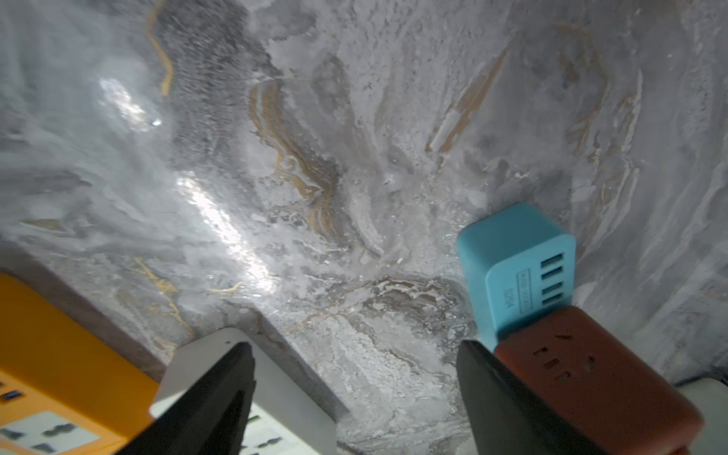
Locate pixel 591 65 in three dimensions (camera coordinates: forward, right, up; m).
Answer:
(0.118, 0.109, 0.065)

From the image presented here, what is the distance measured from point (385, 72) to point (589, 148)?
4.76 inches

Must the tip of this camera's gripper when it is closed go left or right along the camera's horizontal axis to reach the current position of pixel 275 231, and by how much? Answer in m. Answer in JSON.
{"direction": "left", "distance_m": 0.043}

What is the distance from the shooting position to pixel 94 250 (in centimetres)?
12.4

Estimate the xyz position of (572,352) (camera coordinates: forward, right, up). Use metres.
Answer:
(0.132, 0.111, -0.067)

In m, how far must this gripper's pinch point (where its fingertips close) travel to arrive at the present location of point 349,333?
0.091

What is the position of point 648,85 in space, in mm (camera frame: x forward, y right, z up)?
(126, 145, 60)

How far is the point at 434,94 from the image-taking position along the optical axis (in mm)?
114

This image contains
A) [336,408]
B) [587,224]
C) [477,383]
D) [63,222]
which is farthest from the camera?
[336,408]

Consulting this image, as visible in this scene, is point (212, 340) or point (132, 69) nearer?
point (132, 69)

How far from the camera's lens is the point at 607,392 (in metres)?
0.116

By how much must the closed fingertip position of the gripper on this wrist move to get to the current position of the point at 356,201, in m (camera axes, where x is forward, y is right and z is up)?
(0.038, -0.001, 0.057)

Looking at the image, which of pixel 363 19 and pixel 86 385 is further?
pixel 86 385

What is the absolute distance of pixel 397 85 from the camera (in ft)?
0.362

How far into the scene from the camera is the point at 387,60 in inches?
4.15

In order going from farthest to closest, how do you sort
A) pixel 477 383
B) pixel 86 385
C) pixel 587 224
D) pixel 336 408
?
pixel 336 408 > pixel 587 224 > pixel 86 385 > pixel 477 383

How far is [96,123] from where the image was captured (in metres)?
0.100

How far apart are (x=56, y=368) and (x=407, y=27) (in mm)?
225

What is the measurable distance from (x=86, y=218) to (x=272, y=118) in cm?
9.7

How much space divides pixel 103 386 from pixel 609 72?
12.11 inches

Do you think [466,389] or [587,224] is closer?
[466,389]

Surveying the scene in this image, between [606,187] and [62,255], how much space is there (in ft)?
0.971

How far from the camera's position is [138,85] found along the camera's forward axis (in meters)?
0.096

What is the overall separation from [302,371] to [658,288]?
293 mm

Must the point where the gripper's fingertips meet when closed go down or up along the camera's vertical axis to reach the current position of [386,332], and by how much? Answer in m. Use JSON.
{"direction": "down", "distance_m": 0.030}

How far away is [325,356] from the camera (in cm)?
19.0

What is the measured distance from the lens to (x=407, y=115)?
11.7 cm
